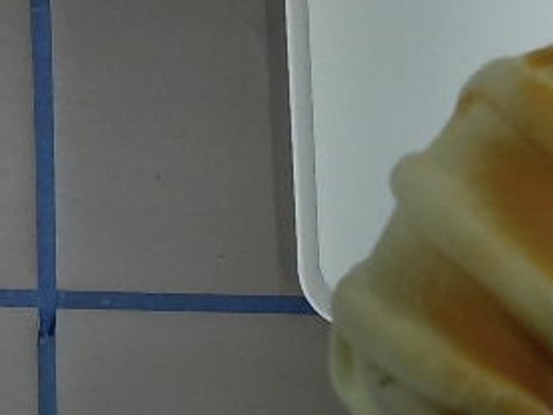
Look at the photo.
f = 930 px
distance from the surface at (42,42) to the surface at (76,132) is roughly 2 inches
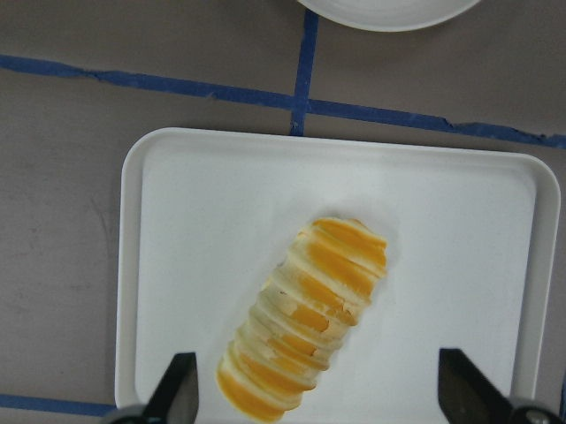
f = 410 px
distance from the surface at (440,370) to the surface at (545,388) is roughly 10 inches
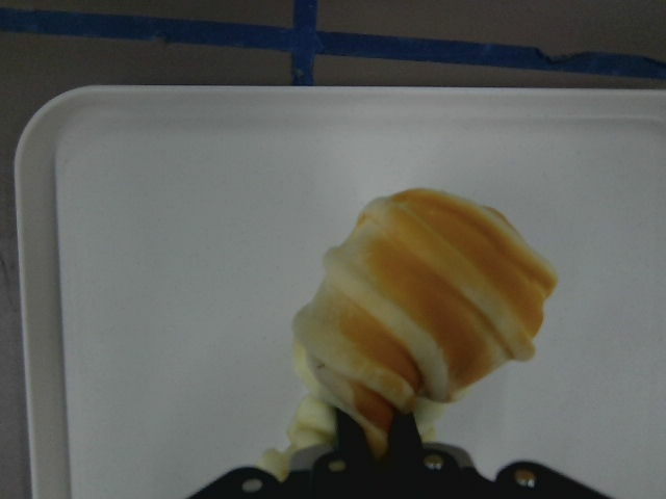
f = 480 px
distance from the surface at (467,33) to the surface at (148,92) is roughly 6 inches
